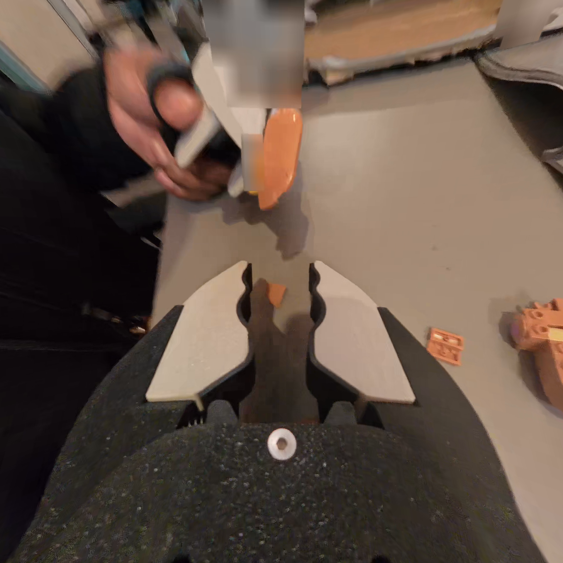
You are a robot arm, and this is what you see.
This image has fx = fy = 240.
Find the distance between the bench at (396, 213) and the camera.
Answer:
178 mm
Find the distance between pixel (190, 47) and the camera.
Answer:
119 mm
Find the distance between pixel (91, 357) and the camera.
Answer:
181 mm
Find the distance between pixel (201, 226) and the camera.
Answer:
228 mm
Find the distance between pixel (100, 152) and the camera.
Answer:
214 mm
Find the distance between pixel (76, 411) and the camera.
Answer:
164 mm
